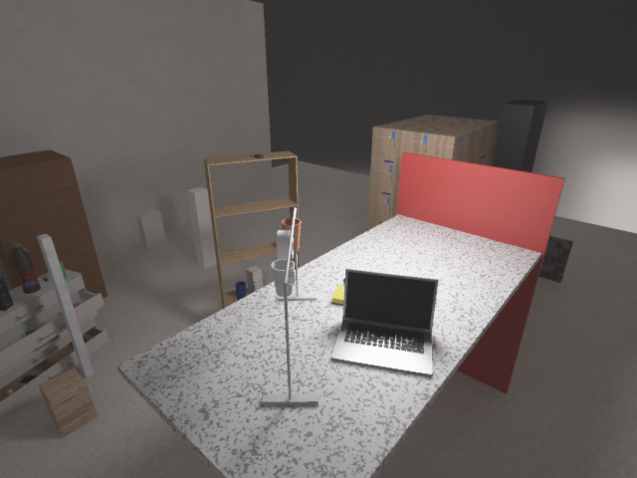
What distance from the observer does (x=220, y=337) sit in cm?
137.3

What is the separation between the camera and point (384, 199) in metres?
2.734

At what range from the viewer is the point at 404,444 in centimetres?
204.0

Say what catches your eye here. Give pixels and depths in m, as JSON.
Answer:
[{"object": "laptop", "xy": [387, 322], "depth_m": 1.406}, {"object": "cup", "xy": [280, 276], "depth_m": 1.144}]

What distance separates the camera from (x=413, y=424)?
1064mm

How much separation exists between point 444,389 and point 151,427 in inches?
66.28

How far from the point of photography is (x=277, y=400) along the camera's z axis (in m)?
1.103

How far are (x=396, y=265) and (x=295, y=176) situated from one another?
3.182 feet

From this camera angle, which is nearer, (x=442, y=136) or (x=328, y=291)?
(x=328, y=291)

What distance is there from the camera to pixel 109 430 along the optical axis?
2.118 metres

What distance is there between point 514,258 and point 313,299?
103.3 centimetres

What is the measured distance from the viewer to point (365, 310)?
4.645ft

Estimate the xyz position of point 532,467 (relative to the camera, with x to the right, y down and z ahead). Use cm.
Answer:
(104.8, 111.6, 192.5)

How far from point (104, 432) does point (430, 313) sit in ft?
6.153

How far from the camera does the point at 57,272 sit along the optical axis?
7.084 ft

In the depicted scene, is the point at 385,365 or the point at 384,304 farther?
the point at 384,304

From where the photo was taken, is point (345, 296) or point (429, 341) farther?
point (345, 296)

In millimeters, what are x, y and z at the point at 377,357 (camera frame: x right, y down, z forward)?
(190, 378, 1264)
